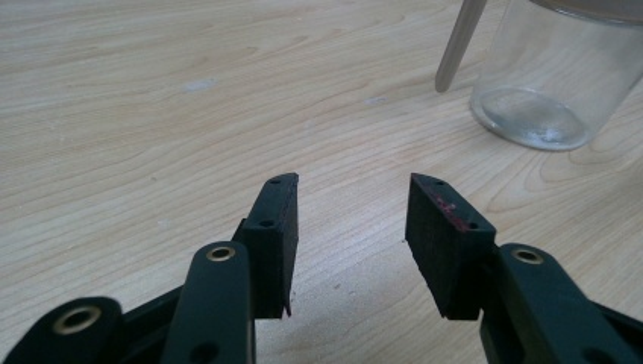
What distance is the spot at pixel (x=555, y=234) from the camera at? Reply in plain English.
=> Looks like 158 millimeters.
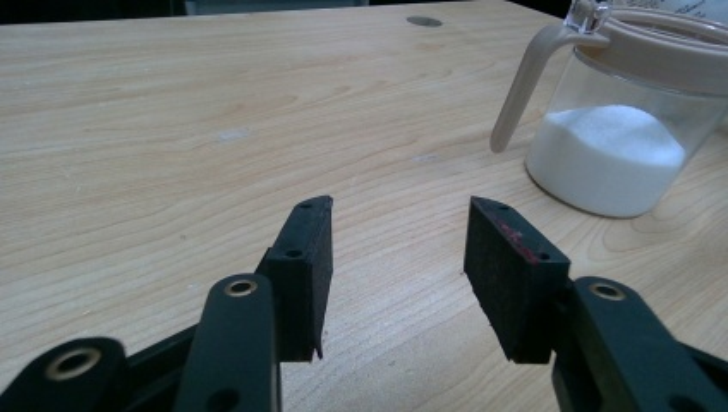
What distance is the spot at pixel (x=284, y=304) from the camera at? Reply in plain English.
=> Looks like 74 millimeters.
